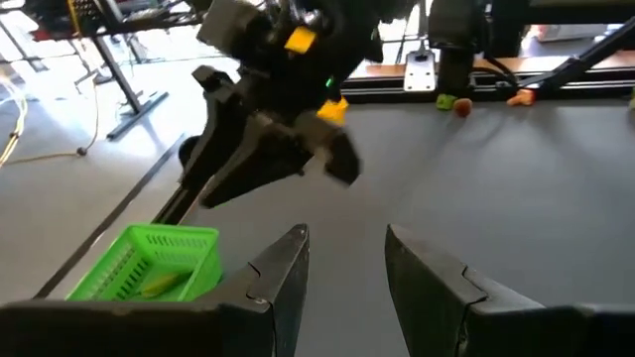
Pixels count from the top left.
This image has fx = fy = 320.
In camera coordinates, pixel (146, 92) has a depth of 3.086 m.
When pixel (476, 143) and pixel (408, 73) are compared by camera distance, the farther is pixel (408, 73).
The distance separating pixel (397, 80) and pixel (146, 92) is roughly 3.160 m.
